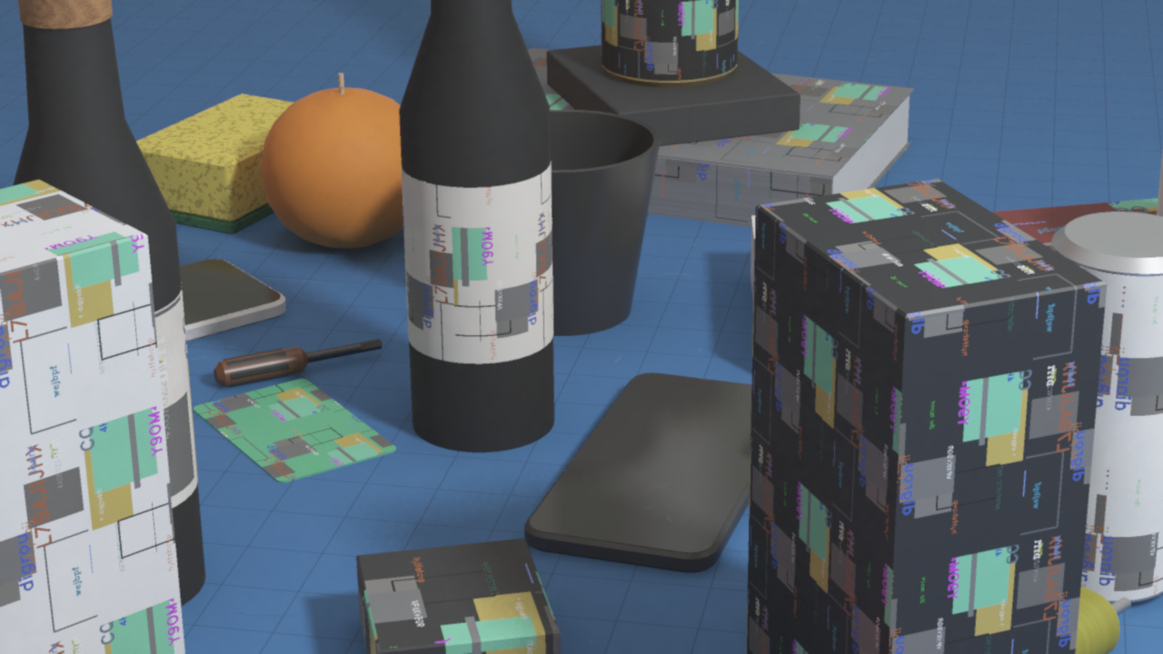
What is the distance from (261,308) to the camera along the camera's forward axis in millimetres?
1067

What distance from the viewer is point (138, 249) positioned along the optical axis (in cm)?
68.5

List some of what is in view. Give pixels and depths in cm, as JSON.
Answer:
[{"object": "phone", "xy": [654, 478], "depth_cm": 90.0}, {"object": "screwdriver", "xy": [280, 362], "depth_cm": 100.6}]

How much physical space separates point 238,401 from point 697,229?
292 mm

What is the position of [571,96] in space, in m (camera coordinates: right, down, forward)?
(-0.005, -0.126, 1.257)

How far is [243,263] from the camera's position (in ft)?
3.736

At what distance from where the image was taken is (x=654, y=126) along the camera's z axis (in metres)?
1.192

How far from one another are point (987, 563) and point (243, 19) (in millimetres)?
987

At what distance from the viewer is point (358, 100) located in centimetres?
113.0

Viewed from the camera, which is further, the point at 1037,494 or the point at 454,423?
the point at 454,423

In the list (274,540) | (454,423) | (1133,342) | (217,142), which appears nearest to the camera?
(1133,342)

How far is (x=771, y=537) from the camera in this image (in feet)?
2.433

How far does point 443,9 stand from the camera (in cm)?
88.6

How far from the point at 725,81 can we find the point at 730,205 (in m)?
0.088

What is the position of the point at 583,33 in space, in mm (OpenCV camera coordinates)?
(2, -194, 1516)

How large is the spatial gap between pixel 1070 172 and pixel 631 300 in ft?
1.030

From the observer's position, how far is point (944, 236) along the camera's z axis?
2.253 feet

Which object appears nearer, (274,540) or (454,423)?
(274,540)
